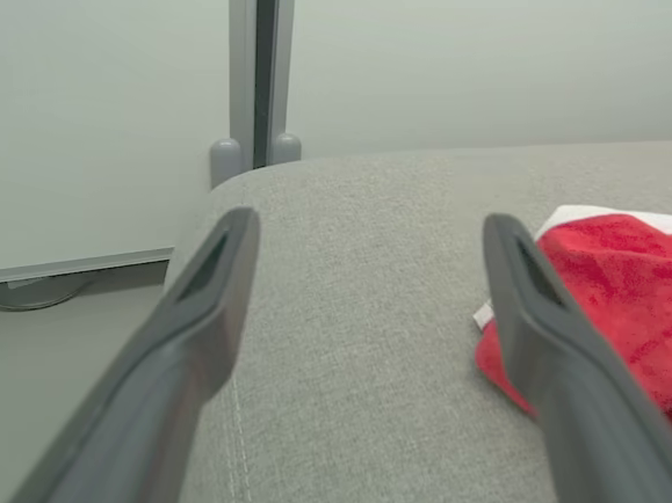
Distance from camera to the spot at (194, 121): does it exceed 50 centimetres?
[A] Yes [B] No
A
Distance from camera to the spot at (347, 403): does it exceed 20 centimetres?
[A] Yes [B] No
A
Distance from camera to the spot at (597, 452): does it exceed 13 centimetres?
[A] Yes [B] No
B
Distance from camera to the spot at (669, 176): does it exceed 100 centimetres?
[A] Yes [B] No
B
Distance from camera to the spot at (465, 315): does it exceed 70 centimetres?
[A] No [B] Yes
A
